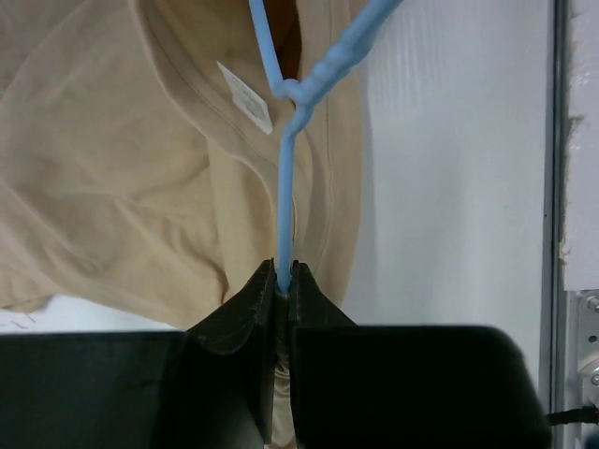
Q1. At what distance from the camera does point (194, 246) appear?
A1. The camera is 310 millimeters from point (194, 246).

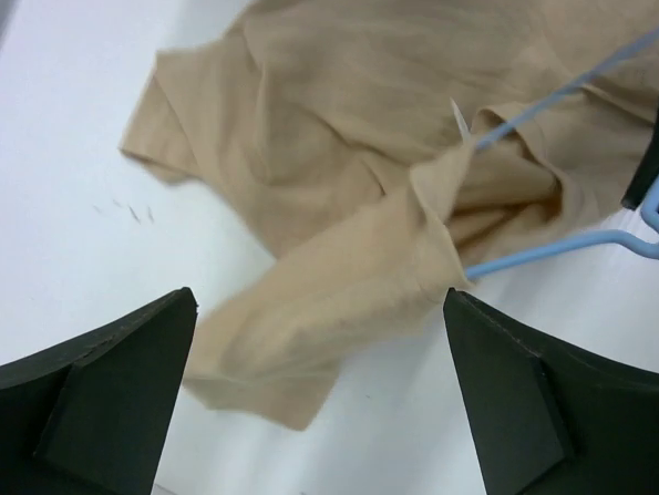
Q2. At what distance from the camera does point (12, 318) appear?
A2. The camera is 447 millimeters from point (12, 318).

